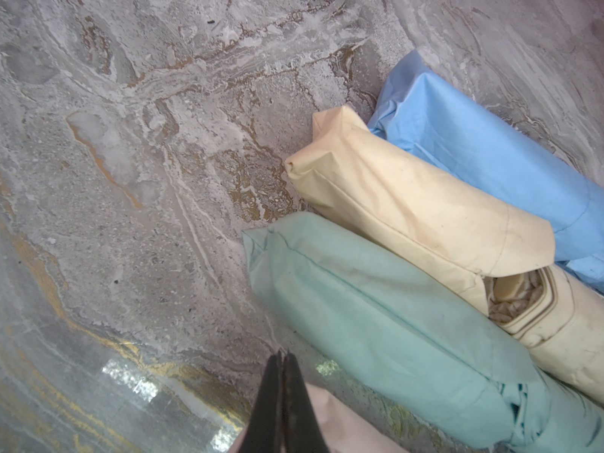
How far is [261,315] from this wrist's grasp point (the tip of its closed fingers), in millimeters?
63

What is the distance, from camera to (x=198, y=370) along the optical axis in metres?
0.14

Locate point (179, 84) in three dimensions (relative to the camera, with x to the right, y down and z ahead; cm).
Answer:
(-8.3, -8.9, 16.4)

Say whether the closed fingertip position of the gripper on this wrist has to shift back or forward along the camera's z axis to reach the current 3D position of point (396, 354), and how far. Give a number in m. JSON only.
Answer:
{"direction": "forward", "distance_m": 0.033}

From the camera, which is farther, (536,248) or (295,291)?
(536,248)

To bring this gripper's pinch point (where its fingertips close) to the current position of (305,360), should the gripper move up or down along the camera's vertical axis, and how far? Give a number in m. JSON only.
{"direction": "down", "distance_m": 0.028}

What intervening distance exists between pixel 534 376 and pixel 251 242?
0.18 m

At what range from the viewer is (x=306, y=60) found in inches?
7.79

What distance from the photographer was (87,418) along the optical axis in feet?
0.40

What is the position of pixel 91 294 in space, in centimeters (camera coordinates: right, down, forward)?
(-11.5, 3.5, 13.0)

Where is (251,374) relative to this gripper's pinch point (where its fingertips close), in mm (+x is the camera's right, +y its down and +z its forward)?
(-23, 32, 52)

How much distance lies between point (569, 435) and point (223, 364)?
0.20m

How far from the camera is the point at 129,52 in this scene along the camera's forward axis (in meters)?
0.16

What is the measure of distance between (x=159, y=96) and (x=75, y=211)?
8.4 centimetres

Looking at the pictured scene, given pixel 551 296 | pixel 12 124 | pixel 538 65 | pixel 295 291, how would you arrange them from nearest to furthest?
pixel 295 291 → pixel 12 124 → pixel 551 296 → pixel 538 65

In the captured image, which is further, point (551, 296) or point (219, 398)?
point (551, 296)

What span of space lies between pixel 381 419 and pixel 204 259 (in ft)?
0.48

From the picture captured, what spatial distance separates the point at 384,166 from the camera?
5.74 inches

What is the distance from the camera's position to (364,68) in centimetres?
21.3

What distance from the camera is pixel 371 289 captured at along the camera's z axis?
0.12m

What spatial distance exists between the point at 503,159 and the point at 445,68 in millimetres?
126

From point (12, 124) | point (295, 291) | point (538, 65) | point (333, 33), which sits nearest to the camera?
point (295, 291)

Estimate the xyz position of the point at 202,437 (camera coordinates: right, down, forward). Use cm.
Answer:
(-5.4, 10.7, 13.5)

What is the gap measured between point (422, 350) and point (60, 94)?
243 millimetres

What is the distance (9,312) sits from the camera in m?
0.12

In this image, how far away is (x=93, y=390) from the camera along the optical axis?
124 mm
